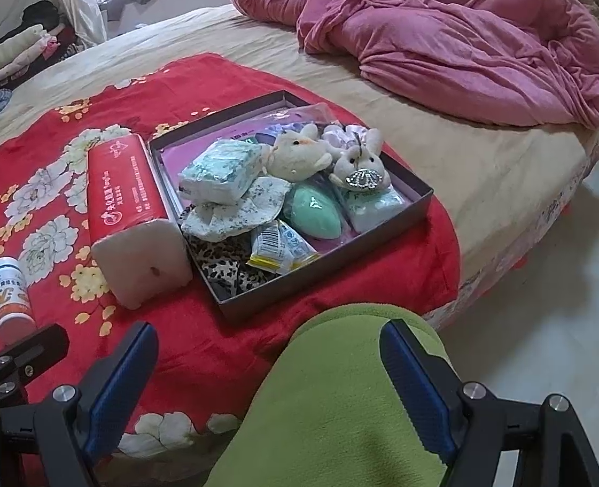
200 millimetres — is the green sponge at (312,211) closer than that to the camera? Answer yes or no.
no
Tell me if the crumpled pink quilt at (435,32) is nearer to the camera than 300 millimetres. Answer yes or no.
no
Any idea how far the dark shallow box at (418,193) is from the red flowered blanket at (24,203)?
596 millimetres
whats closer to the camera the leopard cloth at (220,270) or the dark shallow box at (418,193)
the leopard cloth
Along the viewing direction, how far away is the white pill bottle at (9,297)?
242 millimetres
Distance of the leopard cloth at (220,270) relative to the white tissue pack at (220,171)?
78 millimetres
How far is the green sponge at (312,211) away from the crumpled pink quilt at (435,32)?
413 millimetres
